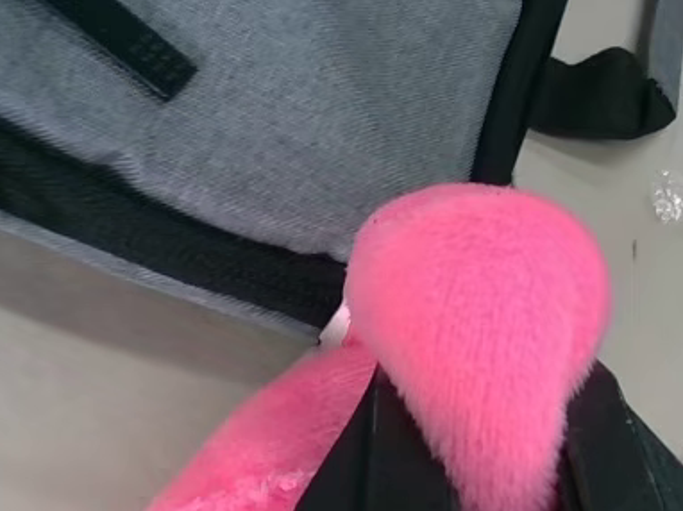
1. Hey, which is nearer the camera, the surface at (x=435, y=354) or the surface at (x=16, y=140)?
The surface at (x=435, y=354), it seems.
2. Hey, which is nearer the camera, the surface at (x=549, y=281) or the surface at (x=219, y=36)?
The surface at (x=549, y=281), it seems.
3. Hey, which is nearer the camera, the surface at (x=426, y=397) or the surface at (x=242, y=190)?
The surface at (x=426, y=397), it seems.
4. Tell me how far into the scene the surface at (x=61, y=268) sits, measured from the camera. A rough figure will do.
Somewhere near 147 millimeters.
5. Checking: how far is the surface at (x=61, y=268) from the surface at (x=435, y=354)? A rough figure will do.
The distance is about 102 millimeters.
6. What is the true 3D distance from the surface at (x=426, y=397) to the surface at (x=242, y=190)? A rough figure will do.
approx 71 millimeters
